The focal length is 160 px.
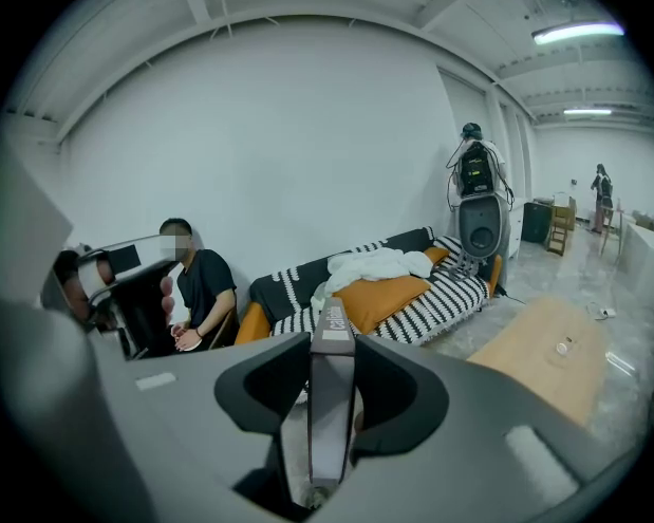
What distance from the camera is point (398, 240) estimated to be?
1212mm

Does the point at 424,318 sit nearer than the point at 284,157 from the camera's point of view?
Yes

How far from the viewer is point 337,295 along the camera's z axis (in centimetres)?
95.6

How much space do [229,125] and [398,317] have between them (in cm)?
153.5

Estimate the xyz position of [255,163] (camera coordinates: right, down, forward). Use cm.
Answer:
(-45.4, -61.1, 87.6)

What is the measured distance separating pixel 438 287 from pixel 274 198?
119.6 cm

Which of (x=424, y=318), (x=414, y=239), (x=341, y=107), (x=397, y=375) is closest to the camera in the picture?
(x=397, y=375)

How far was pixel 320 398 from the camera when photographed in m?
0.083

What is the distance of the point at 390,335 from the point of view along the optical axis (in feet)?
2.355

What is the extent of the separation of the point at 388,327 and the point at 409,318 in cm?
12.6

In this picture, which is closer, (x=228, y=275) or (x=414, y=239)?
(x=228, y=275)

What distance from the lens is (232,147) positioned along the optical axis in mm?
811

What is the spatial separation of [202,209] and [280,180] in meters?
0.547

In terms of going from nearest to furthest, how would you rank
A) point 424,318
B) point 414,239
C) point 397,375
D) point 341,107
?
1. point 397,375
2. point 424,318
3. point 341,107
4. point 414,239

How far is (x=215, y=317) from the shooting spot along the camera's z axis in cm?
72.9

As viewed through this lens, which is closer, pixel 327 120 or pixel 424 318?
pixel 424 318

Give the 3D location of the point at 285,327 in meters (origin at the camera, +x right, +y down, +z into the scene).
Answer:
(-0.260, 0.413, 0.971)

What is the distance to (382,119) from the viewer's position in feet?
3.100

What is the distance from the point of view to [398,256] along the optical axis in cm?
101.5

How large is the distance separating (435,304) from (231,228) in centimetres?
132.3

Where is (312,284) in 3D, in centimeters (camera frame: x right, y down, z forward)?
(-10.1, 15.9, 109.9)

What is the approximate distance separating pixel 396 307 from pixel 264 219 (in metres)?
0.941

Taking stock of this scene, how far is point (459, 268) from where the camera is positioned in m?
0.988
